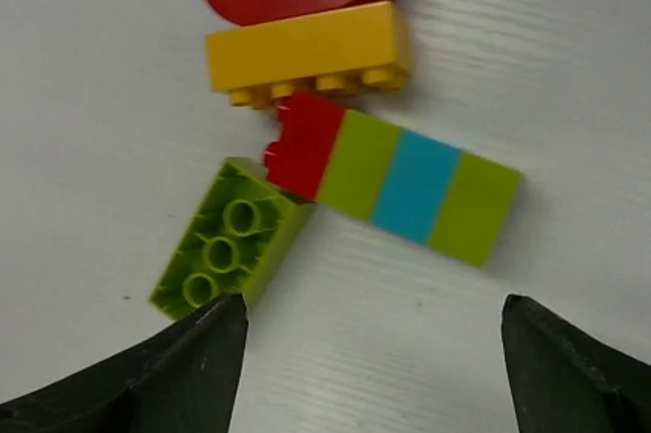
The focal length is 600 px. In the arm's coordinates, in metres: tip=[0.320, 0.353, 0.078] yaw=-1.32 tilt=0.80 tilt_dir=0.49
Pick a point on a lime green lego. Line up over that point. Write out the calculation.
Lime green lego: pixel (246, 223)
Where the gripper would land: (421, 267)
Gap right in the picture ≈ -0.060 m
Gap up in the picture ≈ 0.016 m
Picture right, in the arm's axes = (cos(yaw), sin(yaw)) = (cos(-1.32), sin(-1.32)) = (0.248, -0.969)
Picture up, in the arm's axes = (-sin(yaw), cos(yaw)) = (0.969, 0.248)
Move = gap right × picture right + gap up × picture up = -0.060 × (0.248, -0.969) + 0.016 × (0.969, 0.248) = (0.001, 0.062) m
Goal = tip + move = (0.320, 0.353) + (0.001, 0.062) = (0.321, 0.415) m
Distance to move = √(0.001² + 0.062²) = 0.062 m
Lined up before the move (within 0.02 m)? 0.062 ≥ 0.02, so no
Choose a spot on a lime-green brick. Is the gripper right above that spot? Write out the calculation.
Lime-green brick: pixel (365, 147)
Where the gripper would land: (421, 267)
Gap right in the picture ≈ -0.011 m
Gap up in the picture ≈ 0.041 m
Picture right, in the arm's axes = (cos(yaw), sin(yaw)) = (cos(-1.32), sin(-1.32)) = (0.248, -0.969)
Picture up, in the arm's axes = (-sin(yaw), cos(yaw)) = (0.969, 0.248)
Move = gap right × picture right + gap up × picture up = -0.011 × (0.248, -0.969) + 0.041 × (0.969, 0.248) = (0.037, 0.021) m
Goal = tip + move = (0.320, 0.353) + (0.037, 0.021) = (0.357, 0.374) m
Distance to move = √(0.037² + 0.021²) = 0.043 m
Lined up (within 0.02 m)? 0.043 ≥ 0.02, so no
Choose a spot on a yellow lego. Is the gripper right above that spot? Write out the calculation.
Yellow lego: pixel (343, 51)
Where the gripper would land: (421, 267)
Gap right in the picture ≈ -0.018 m
Gap up in the picture ≈ 0.071 m
Picture right, in the arm's axes = (cos(yaw), sin(yaw)) = (cos(-1.32), sin(-1.32)) = (0.248, -0.969)
Picture up, in the arm's axes = (-sin(yaw), cos(yaw)) = (0.969, 0.248)
Move = gap right × picture right + gap up × picture up = -0.018 × (0.248, -0.969) + 0.071 × (0.969, 0.248) = (0.064, 0.035) m
Goal = tip + move = (0.320, 0.353) + (0.064, 0.035) = (0.384, 0.388) m
Distance to move = √(0.064² + 0.035²) = 0.073 m
Lined up (within 0.02 m)? 0.073 ≥ 0.02, so no
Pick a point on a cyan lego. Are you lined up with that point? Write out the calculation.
Cyan lego: pixel (426, 162)
Where the gripper would land: (421, 267)
Gap right in the picture ≈ 0.007 m
Gap up in the picture ≈ 0.036 m
Picture right, in the arm's axes = (cos(yaw), sin(yaw)) = (cos(-1.32), sin(-1.32)) = (0.248, -0.969)
Picture up, in the arm's axes = (-sin(yaw), cos(yaw)) = (0.969, 0.248)
Move = gap right × picture right + gap up × picture up = 0.007 × (0.248, -0.969) + 0.036 × (0.969, 0.248) = (0.037, 0.002) m
Goal = tip + move = (0.320, 0.353) + (0.037, 0.002) = (0.357, 0.355) m
Distance to move = √(0.037² + 0.002²) = 0.037 m
Lined up (within 0.02 m)? 0.037 ≥ 0.02, so no
